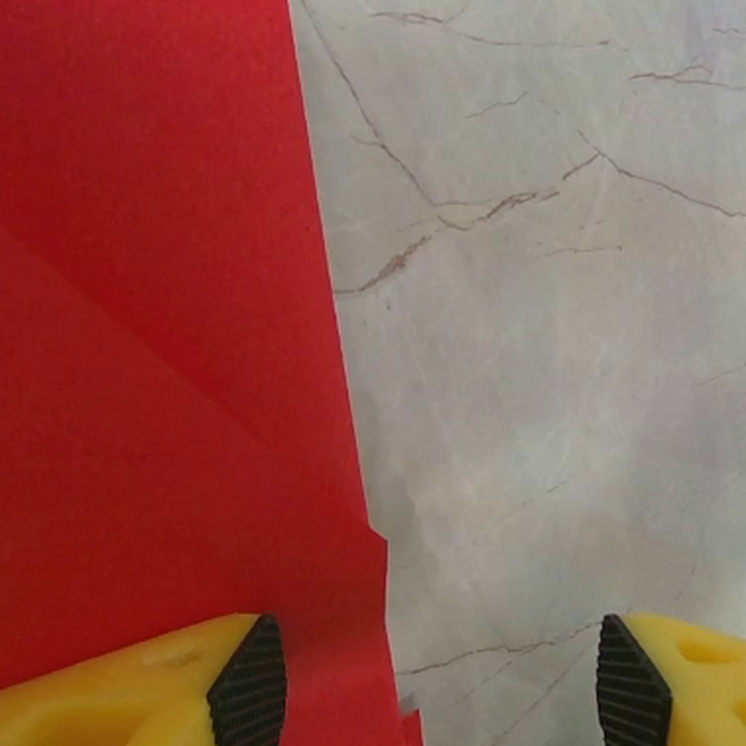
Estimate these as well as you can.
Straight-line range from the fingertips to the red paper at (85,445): 4.7 centimetres.
